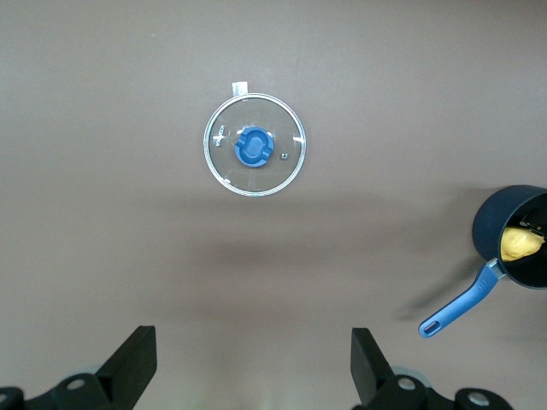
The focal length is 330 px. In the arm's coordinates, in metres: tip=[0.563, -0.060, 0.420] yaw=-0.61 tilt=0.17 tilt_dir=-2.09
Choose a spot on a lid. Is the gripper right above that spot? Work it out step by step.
Lid: pixel (255, 145)
Spot straight below the gripper: (266, 182)
Gap right in the image ≈ -0.015 m
Gap up in the image ≈ 0.067 m
Image right, in the arm's axes = (cos(yaw), sin(yaw)) = (cos(-0.61), sin(-0.61)) = (0.820, -0.573)
Image up, in the arm's axes = (-sin(yaw), cos(yaw)) = (0.573, 0.820)
Move = gap right × image right + gap up × image up = -0.015 × (0.820, -0.573) + 0.067 × (0.573, 0.820) = (0.026, 0.064) m
New position = tip + move = (0.563, -0.060) + (0.026, 0.064) = (0.589, 0.004) m
Distance to move = √(0.026² + 0.064²) = 0.069 m
Lined up (within 0.02 m)? 0.069 ≥ 0.02, so no
